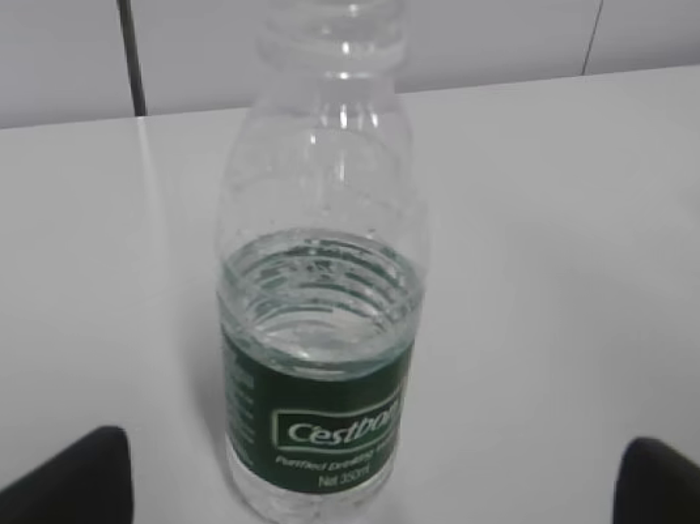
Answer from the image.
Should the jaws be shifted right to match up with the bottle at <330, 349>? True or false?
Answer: False
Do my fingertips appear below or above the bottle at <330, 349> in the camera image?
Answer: Below
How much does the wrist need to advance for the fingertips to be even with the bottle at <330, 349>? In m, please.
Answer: Approx. 0.05 meters
